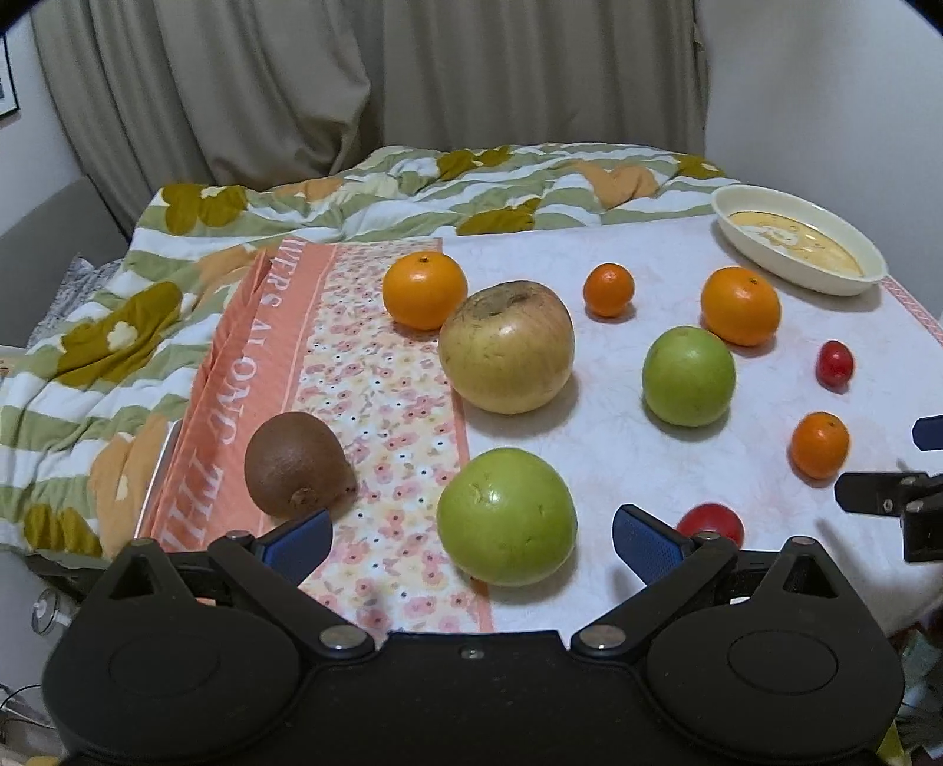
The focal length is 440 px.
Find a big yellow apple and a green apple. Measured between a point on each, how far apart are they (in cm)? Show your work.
Big yellow apple: at (507, 347), depth ≈ 20.3 cm
Green apple: at (507, 515), depth ≈ 15.3 cm
Gap in the image plane ≈ 6.7 cm
Depth gap = 20.3 − 15.3 = 5.0 cm
Total distance = √(gap in the image plane² + depth gap²) = √(6.7² + 5.0²) = 8.4 cm
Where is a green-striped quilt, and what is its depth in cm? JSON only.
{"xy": [148, 295], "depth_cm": 73.2}
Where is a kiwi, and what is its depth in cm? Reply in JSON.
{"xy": [294, 462], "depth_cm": 19.5}
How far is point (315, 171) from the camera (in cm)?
121.5
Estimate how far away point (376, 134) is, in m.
1.21
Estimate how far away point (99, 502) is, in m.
0.49
